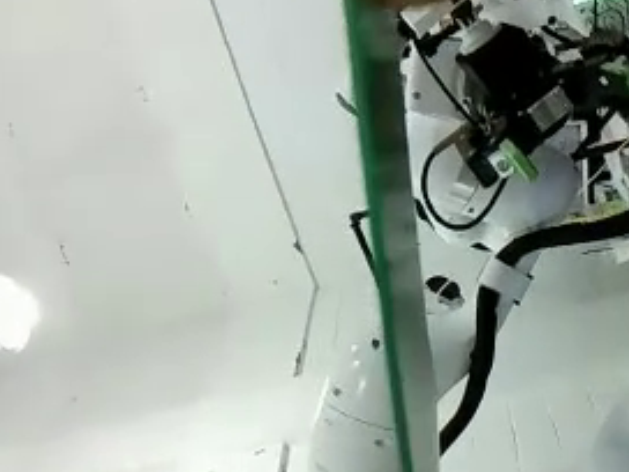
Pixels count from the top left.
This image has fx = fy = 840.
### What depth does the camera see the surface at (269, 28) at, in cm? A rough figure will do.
489 centimeters

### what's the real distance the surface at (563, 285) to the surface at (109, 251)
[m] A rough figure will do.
2.99 meters

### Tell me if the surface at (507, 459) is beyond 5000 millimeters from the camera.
no

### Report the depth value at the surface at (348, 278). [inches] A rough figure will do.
225 inches

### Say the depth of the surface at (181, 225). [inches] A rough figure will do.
217 inches

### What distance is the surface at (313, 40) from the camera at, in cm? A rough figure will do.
492 centimeters

